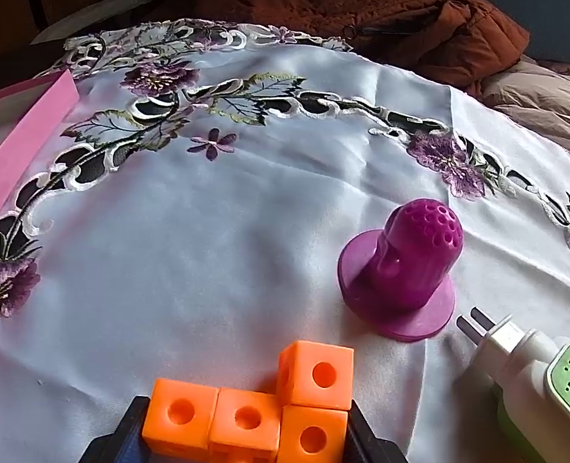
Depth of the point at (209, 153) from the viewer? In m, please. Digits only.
0.194
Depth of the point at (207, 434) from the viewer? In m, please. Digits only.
0.087
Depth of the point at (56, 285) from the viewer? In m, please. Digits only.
0.134
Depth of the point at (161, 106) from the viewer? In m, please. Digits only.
0.245
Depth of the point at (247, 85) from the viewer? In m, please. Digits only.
0.257
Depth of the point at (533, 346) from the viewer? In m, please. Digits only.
0.108
